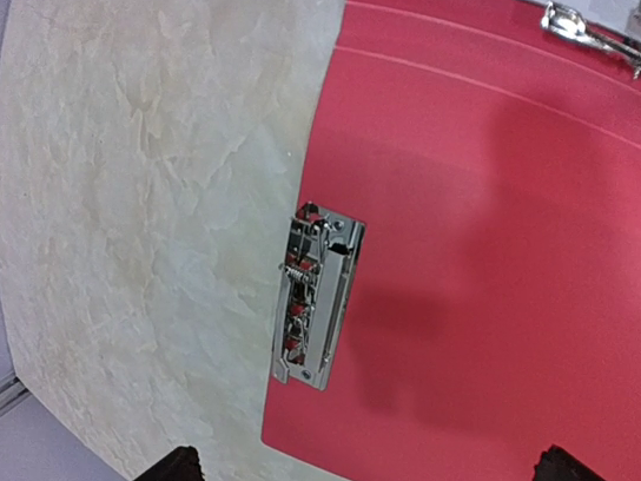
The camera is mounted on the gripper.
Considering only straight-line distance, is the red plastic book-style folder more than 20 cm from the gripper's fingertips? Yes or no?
no
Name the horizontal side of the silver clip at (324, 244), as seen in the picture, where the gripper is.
right
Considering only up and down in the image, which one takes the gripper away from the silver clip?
down
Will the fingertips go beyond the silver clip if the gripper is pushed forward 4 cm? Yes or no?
no
